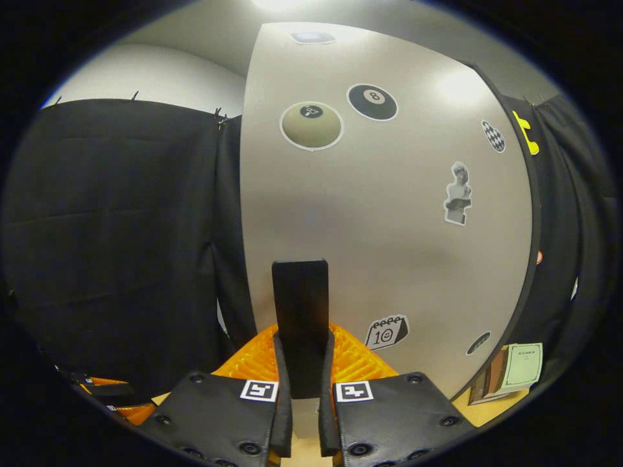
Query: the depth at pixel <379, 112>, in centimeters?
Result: 13 cm.
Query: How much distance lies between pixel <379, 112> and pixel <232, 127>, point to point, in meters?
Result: 0.83 m.
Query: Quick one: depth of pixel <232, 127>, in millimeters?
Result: 739 mm.
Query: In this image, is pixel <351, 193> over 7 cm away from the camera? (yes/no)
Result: Yes.
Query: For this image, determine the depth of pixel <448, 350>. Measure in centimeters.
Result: 14 cm.
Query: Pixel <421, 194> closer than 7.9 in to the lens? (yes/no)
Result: Yes.
